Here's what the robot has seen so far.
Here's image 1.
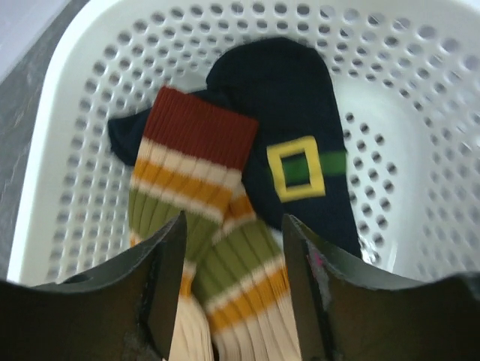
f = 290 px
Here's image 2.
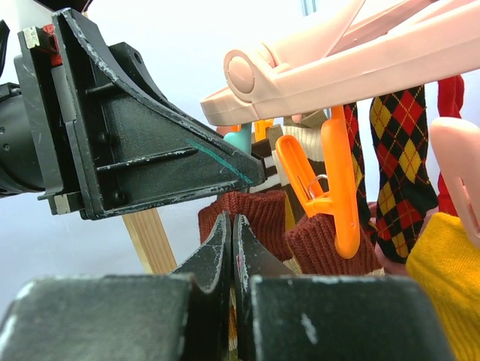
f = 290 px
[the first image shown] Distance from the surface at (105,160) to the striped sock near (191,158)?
6.0 centimetres

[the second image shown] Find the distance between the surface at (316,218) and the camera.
12.2 centimetres

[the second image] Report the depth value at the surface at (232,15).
66.0 centimetres

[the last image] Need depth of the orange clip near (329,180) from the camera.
11.7 centimetres

